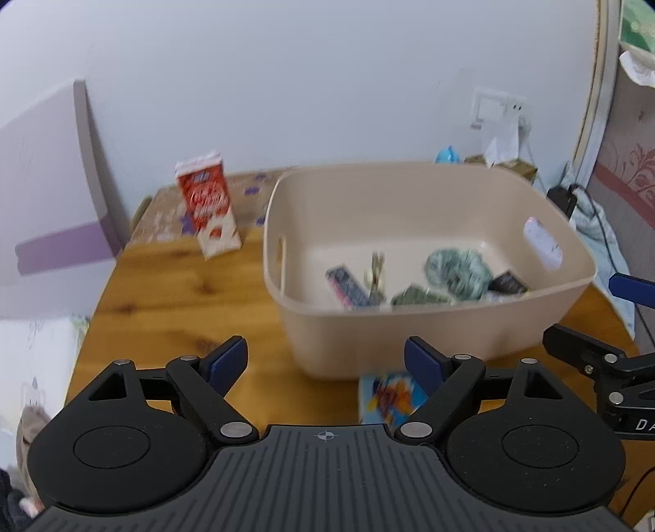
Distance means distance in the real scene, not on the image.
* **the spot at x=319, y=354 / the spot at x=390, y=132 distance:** 0.485 m
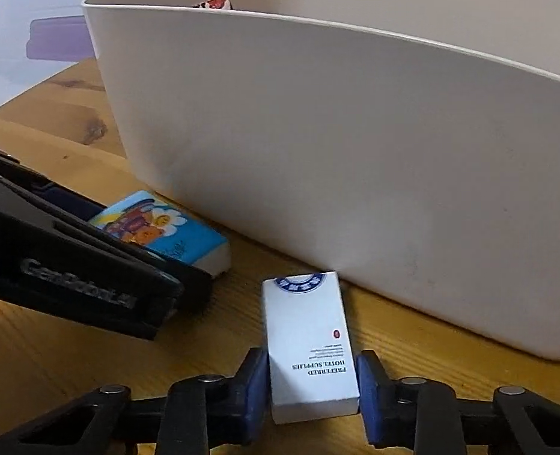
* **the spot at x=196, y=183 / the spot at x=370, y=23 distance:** 0.190 m
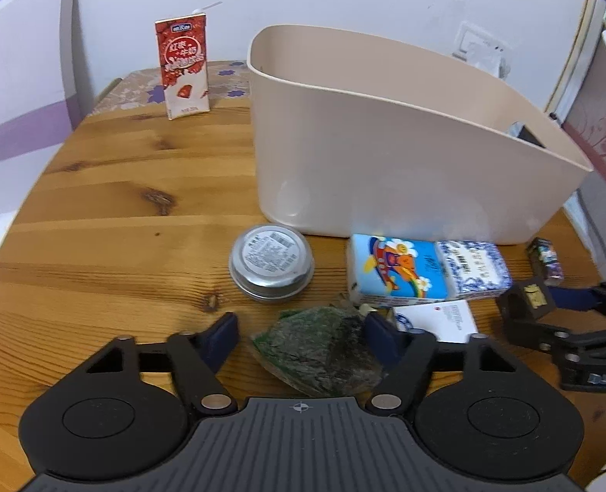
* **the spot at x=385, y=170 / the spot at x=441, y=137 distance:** 0.036 m
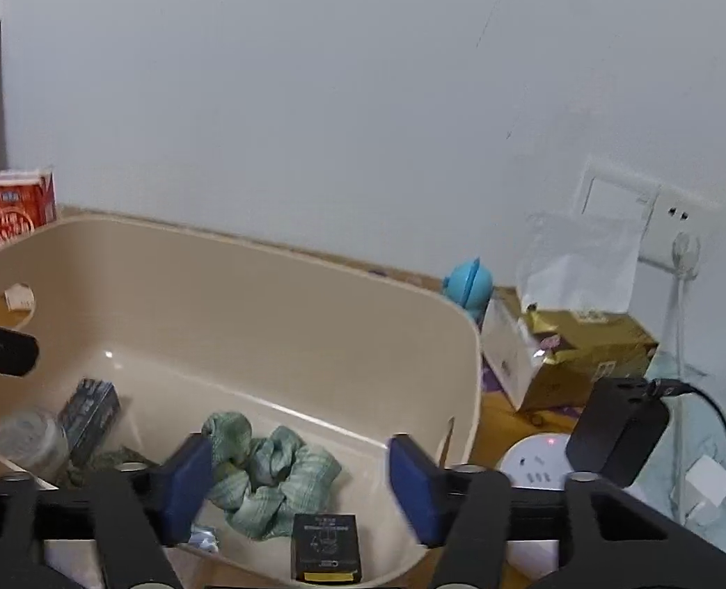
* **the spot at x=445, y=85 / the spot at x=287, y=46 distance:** 0.170 m
